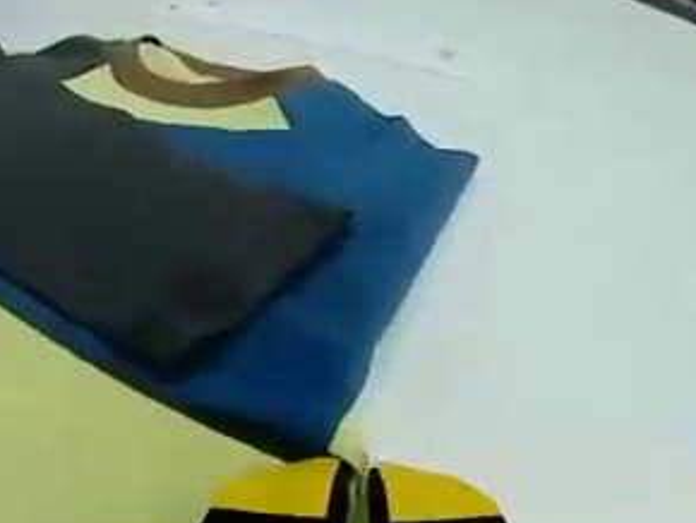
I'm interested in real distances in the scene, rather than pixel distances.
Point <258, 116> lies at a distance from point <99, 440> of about 166 mm.
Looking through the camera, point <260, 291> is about 153 mm away.
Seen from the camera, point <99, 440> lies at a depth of 116 mm.
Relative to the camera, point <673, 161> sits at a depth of 261 mm.
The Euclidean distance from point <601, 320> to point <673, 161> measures 166 mm.
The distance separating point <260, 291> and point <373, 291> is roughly 34 mm.
